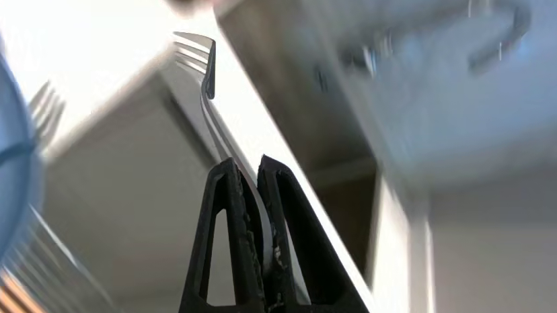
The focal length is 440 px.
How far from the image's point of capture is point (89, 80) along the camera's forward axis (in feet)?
1.065

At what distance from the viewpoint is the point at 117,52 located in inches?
14.04

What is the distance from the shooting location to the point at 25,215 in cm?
23.9

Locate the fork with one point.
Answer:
(201, 66)

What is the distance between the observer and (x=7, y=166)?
245mm

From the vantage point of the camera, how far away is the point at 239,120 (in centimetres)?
50.7
